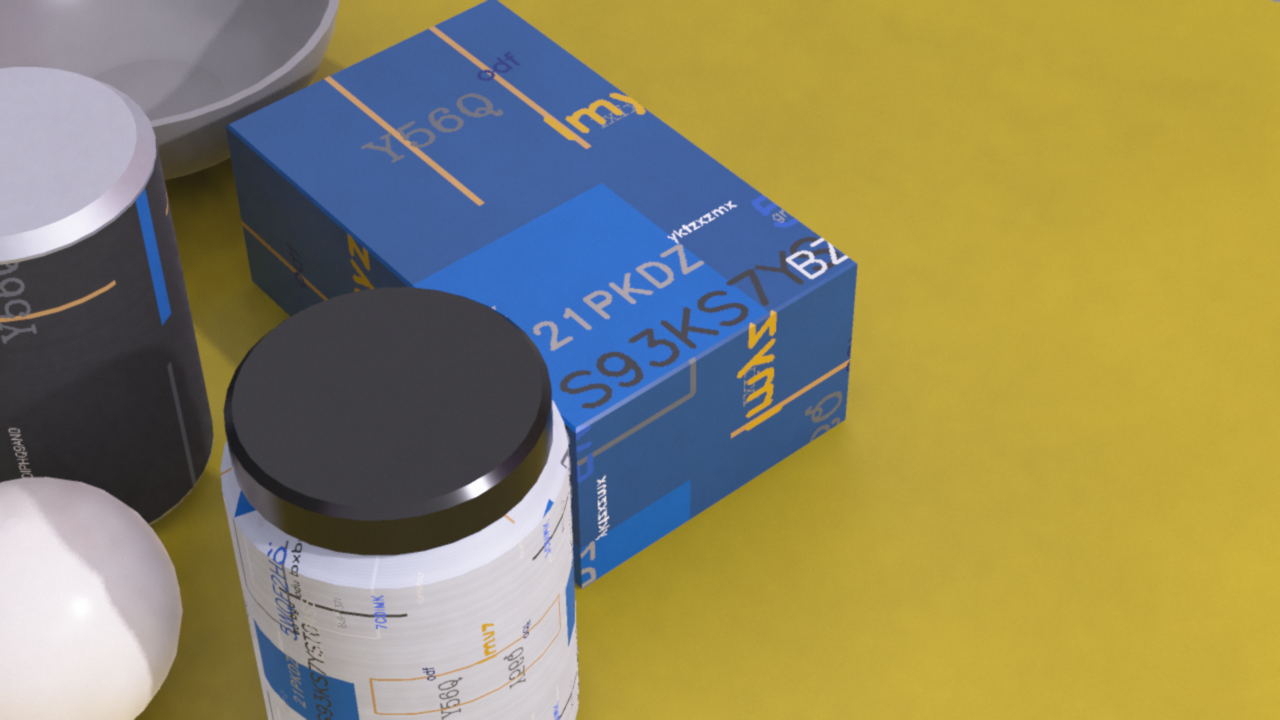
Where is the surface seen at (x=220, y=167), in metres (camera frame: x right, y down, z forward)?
(-0.132, -0.061, 0.722)

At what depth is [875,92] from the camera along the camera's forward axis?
74.7 cm

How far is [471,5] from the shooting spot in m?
0.78

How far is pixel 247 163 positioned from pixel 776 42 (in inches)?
8.12

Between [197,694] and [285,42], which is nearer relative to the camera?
[197,694]

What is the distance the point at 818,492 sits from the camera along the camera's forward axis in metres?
0.62

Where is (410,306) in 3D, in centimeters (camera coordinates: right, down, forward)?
(-5.1, -1.2, 51.0)

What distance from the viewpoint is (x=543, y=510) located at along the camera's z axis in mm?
492

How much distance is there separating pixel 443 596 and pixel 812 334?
0.16 meters

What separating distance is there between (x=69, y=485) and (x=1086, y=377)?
0.28 metres

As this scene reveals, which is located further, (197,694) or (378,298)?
(197,694)

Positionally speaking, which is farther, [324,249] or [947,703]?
[324,249]

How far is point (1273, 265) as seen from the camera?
2.247 feet

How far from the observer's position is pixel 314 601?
485 millimetres

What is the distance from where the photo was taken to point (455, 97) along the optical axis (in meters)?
0.65

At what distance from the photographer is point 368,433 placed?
0.48 meters

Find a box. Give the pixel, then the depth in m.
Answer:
[571, 248], 0.602 m
